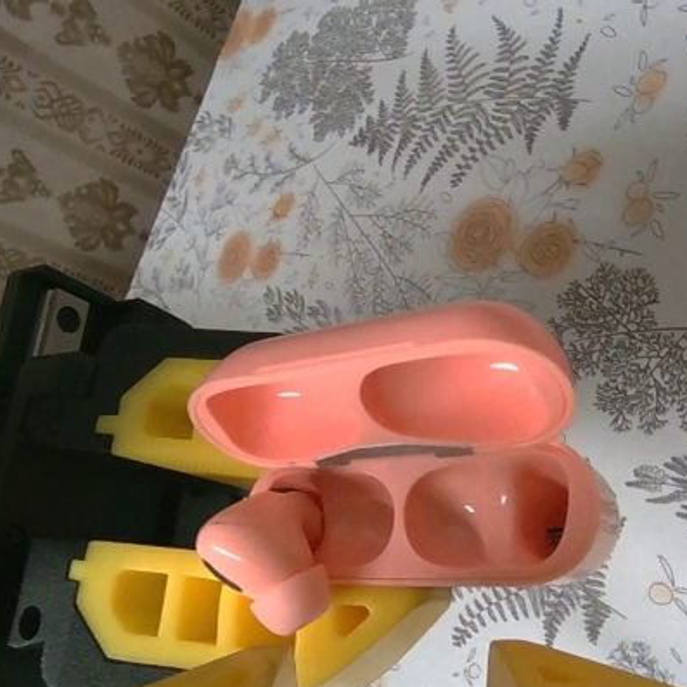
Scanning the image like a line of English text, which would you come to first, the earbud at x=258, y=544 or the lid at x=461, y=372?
the earbud
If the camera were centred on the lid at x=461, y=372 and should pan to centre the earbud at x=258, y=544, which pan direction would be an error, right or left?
right
